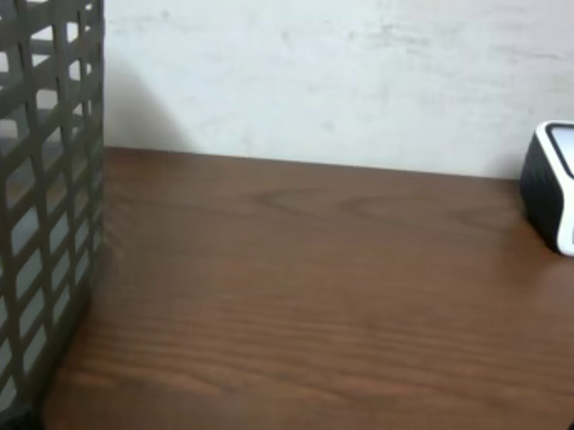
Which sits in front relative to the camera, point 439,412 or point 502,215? point 439,412
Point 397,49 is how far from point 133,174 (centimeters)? 29.5
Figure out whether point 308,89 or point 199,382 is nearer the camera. point 199,382
